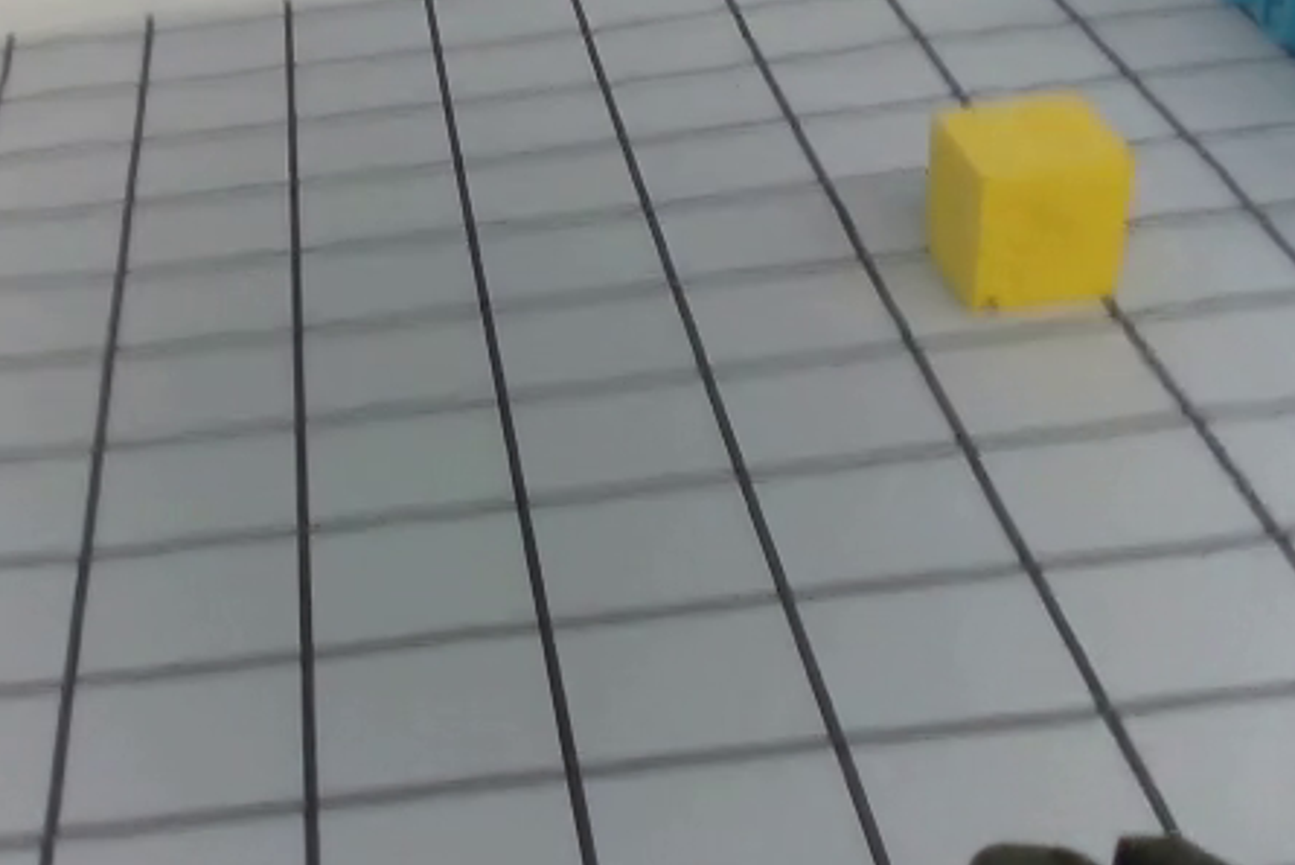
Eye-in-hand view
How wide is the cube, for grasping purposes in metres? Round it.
0.05 m
